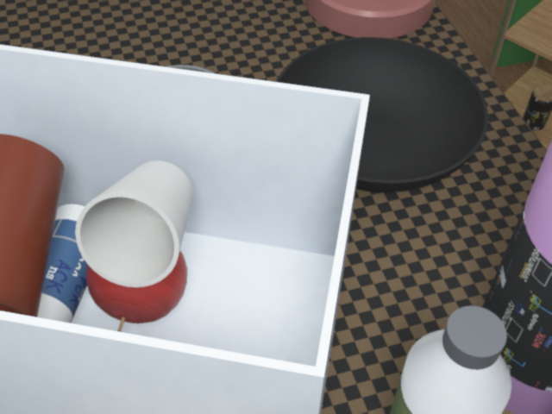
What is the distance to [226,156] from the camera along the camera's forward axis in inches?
20.98

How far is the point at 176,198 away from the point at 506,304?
8.54 inches

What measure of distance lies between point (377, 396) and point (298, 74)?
0.31 meters

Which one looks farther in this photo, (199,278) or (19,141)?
(199,278)

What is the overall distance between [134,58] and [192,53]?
60 mm

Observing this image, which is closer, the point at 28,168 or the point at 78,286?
the point at 28,168

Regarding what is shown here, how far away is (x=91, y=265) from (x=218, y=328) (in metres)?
0.12

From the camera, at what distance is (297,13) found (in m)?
0.81

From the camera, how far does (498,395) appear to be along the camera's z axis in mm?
396

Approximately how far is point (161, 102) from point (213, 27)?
31.6 cm

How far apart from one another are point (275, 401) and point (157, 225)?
194 millimetres

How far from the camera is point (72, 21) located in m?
0.80

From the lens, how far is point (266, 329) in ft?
1.81

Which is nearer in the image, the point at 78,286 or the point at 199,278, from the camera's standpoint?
the point at 78,286

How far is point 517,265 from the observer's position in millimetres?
439

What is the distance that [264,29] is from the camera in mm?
794

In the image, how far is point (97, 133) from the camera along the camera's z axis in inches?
21.25

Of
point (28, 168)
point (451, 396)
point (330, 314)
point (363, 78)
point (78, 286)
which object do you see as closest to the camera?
point (330, 314)

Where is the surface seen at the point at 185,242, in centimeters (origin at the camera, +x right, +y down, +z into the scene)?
(-7.4, 2.9, 60.3)

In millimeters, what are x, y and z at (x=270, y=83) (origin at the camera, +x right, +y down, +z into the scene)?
(-4, -79, 478)

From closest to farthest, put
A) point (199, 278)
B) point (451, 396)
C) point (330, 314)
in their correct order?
point (330, 314)
point (451, 396)
point (199, 278)

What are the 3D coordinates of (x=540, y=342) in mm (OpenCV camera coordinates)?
(160, 82, 450)

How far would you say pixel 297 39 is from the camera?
30.89 inches
